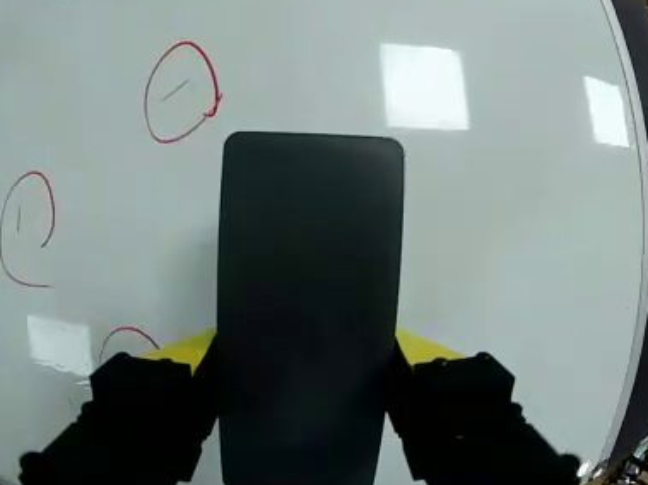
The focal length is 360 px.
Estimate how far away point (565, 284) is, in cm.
17.5
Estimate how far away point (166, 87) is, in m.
0.181
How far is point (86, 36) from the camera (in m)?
0.182
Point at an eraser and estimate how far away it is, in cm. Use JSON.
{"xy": [308, 304], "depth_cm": 9.3}
